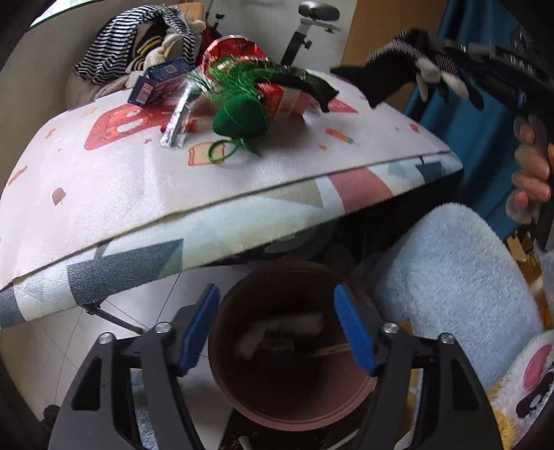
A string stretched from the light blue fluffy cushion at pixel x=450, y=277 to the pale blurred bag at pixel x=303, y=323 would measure 0.32 meters.
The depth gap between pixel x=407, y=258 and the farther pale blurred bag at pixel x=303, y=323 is 0.15 meters.
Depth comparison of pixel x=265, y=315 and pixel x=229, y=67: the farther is pixel x=265, y=315.
